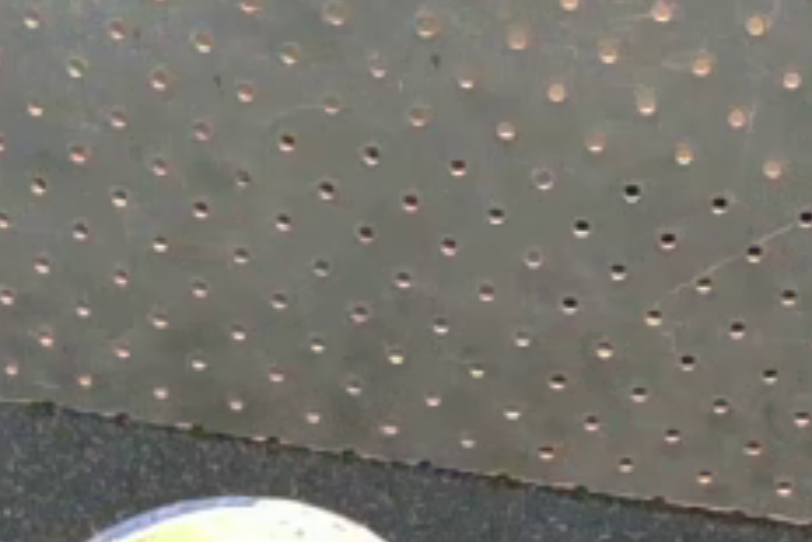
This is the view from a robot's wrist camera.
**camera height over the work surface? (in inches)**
It's 9.1 inches up.

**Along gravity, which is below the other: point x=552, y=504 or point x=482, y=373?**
It's point x=552, y=504.

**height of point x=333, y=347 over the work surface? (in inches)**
It's 1.5 inches up.

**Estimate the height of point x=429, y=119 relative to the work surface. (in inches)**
It's 4.5 inches up.

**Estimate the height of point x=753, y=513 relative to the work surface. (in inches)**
It's 0.0 inches up.

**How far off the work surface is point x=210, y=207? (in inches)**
It's 3.1 inches up.

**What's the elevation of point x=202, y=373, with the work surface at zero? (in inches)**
Its height is 0.9 inches.

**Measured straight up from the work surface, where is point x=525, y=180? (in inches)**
It's 4.0 inches up.

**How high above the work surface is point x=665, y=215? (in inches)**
Its height is 3.8 inches.

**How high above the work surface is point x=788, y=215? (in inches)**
Its height is 4.0 inches.

